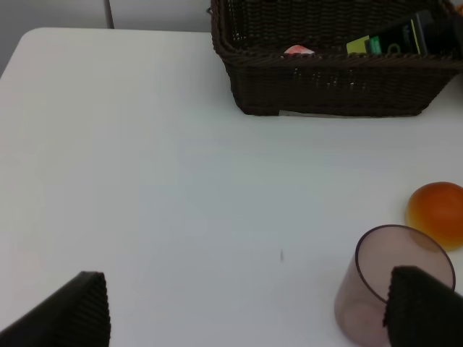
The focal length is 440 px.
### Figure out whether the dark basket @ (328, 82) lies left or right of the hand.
Right.

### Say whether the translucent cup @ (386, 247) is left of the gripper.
No.

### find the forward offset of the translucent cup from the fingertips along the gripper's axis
Around 7.3 inches.

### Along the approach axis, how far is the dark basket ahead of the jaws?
Around 15.5 inches.

